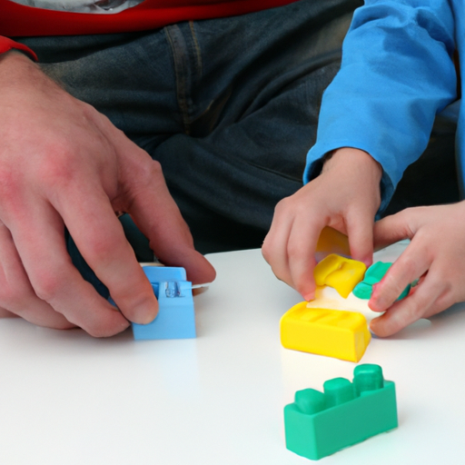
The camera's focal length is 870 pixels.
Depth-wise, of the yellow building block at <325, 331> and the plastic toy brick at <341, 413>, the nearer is the plastic toy brick.
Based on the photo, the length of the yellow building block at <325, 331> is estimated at 0.054 metres.
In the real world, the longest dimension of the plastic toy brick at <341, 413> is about 0.058 metres.
